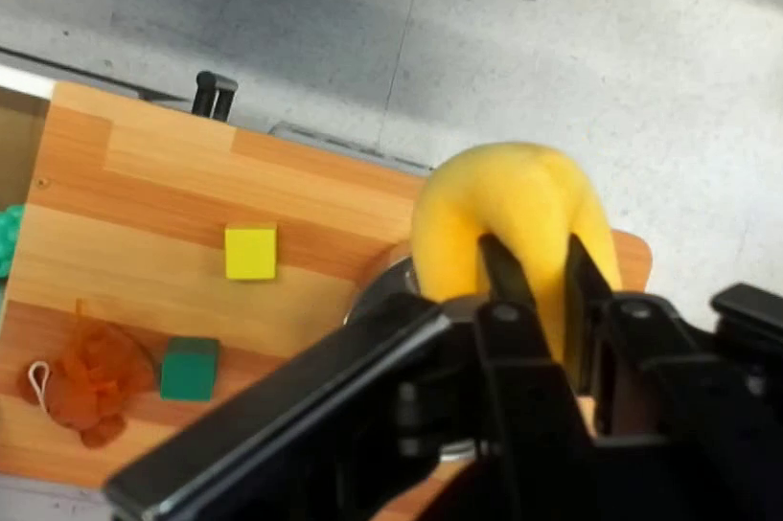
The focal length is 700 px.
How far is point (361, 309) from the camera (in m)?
0.396
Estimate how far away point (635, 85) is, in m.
1.065
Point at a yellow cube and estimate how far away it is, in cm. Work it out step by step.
Pixel: (250, 251)
Opposite edges: (251, 225), (251, 281)
Size in the image = 281 - 225 = 56 px
Actual size ≈ 3.3 cm
Distance from the camera = focal length · actual size / size in the image = 700 · 3.3 / 56 = 41.2 cm
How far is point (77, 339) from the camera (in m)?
0.406
